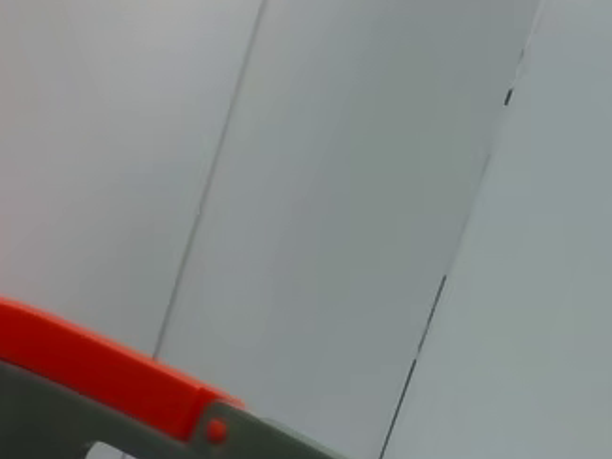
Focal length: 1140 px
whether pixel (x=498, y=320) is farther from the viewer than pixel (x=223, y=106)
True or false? true
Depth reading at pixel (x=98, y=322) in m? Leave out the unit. 0.599
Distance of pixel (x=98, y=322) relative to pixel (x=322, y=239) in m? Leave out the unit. 0.210
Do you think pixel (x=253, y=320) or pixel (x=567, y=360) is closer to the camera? pixel (x=253, y=320)
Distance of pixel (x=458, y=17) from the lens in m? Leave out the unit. 0.822
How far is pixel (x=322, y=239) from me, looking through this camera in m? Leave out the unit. 0.767
